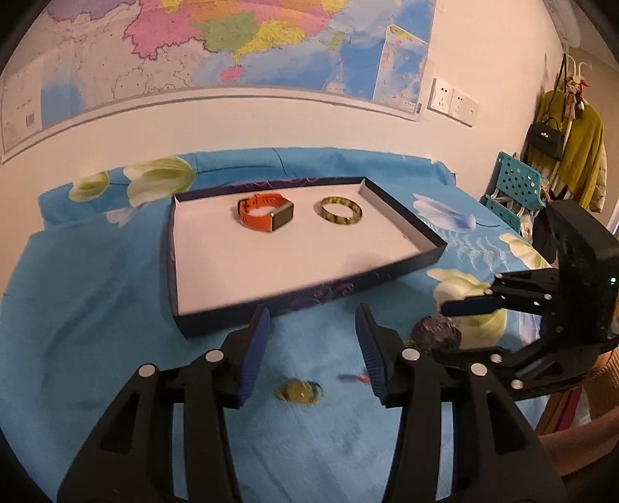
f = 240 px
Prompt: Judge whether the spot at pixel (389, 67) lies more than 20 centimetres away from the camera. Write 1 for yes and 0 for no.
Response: 1

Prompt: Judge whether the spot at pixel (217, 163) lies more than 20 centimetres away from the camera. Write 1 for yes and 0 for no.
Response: 1

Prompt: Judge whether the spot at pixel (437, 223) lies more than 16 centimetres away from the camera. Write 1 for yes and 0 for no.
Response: 1

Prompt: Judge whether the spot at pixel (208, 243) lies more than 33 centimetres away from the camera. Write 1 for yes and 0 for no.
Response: 0

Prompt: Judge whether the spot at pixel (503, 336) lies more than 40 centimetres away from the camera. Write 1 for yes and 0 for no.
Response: 0

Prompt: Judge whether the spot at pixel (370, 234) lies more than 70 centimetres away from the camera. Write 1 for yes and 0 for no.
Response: 0

